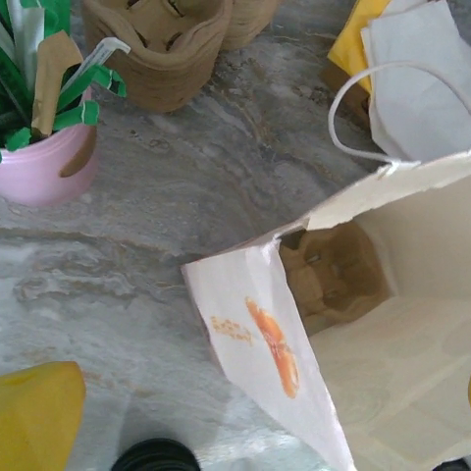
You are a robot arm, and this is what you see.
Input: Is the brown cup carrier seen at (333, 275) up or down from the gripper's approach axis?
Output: down
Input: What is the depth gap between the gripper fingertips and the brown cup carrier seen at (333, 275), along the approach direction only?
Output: 328 mm
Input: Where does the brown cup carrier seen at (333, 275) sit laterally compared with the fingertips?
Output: 72 mm right
